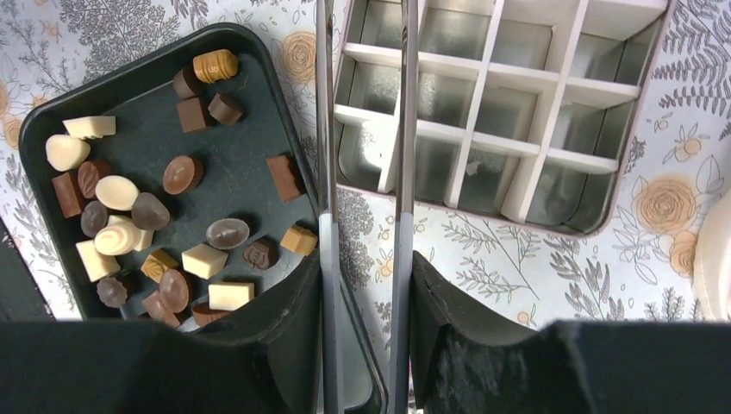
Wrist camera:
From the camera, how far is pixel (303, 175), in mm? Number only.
277
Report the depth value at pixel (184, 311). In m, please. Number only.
0.327
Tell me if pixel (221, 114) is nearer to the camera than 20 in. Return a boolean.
true
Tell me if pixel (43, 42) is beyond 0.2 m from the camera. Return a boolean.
true
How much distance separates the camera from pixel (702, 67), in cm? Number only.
25.0
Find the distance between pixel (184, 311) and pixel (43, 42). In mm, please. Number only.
269
